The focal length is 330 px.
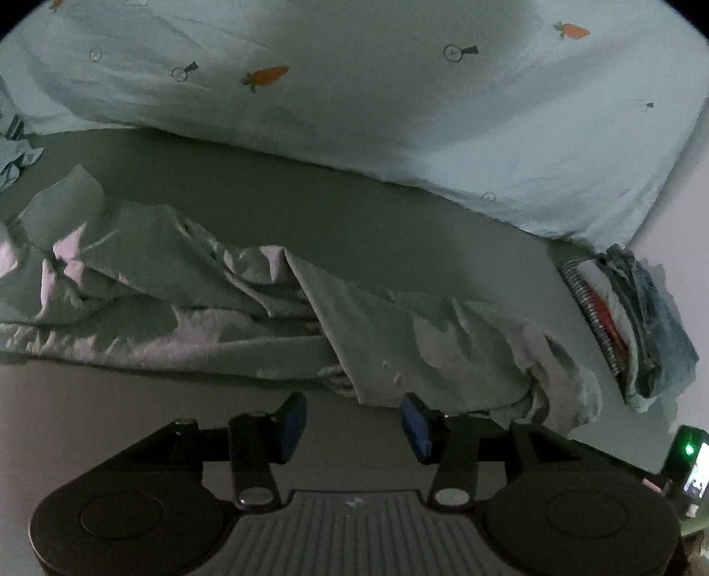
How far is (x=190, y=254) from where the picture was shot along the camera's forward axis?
31.7 centimetres

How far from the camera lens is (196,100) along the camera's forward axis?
388 mm

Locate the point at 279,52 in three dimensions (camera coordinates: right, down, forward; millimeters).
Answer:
(-100, -361, 341)

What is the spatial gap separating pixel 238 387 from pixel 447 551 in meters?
0.24

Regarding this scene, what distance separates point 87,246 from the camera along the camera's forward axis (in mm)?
279

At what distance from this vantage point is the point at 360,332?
32.6 cm

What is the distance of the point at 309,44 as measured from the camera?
0.34 meters

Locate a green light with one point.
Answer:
(688,448)

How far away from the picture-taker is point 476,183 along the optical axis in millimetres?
540

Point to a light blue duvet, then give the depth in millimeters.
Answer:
[355,89], 397 millimeters

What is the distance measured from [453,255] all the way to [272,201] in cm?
25.8

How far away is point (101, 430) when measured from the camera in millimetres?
197

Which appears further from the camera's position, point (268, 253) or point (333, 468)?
point (268, 253)

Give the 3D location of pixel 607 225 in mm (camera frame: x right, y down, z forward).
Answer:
(615, -219, 610)

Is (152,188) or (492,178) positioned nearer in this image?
(152,188)

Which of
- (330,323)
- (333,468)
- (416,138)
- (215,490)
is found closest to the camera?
(215,490)

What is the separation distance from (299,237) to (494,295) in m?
0.27

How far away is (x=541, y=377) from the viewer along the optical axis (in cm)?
37.0

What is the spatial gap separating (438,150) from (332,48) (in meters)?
0.24
